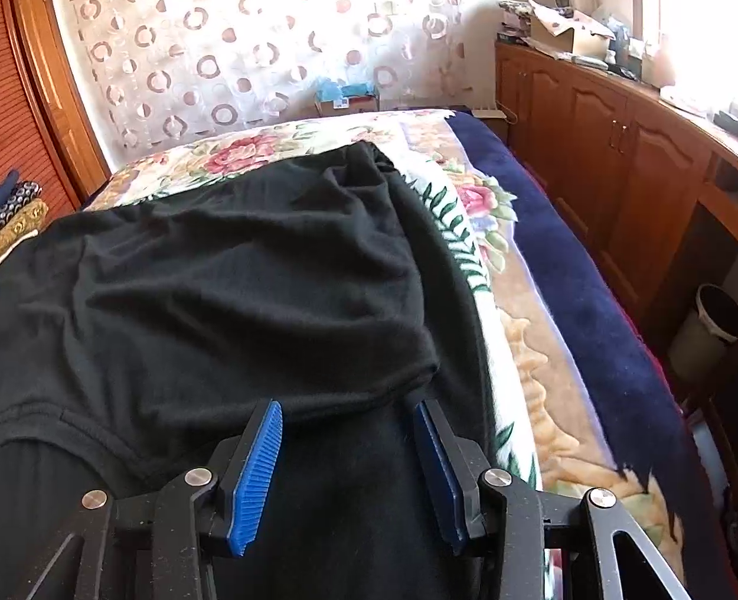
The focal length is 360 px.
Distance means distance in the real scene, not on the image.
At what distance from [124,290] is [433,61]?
1970 mm

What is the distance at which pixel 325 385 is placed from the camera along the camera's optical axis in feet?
0.463

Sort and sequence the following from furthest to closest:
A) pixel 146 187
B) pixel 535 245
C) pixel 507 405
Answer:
pixel 146 187
pixel 535 245
pixel 507 405

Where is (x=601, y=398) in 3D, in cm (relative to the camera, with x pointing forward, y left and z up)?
(38.4, -29.9, -12.1)

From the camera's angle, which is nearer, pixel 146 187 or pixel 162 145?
pixel 146 187

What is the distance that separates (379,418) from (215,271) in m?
0.125

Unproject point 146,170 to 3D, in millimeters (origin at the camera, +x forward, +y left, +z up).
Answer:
(1111, 819, 494)

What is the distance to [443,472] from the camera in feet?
0.257

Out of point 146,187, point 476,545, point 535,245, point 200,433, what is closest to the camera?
point 476,545

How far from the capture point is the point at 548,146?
1.370 metres

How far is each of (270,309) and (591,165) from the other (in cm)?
136.5

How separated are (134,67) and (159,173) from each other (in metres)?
1.105

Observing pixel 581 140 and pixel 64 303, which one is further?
pixel 581 140

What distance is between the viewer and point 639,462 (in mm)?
315

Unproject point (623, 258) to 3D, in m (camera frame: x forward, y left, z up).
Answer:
(0.998, -0.854, 0.148)

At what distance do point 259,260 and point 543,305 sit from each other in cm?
45.6

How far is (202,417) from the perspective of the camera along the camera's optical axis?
0.134 meters

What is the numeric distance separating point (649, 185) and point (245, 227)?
1144 mm

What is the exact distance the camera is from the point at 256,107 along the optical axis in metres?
1.752

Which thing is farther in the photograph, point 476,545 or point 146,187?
point 146,187

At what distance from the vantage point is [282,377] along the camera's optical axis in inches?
5.82

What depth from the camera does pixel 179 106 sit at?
166.5 cm

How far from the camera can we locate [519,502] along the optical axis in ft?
0.206
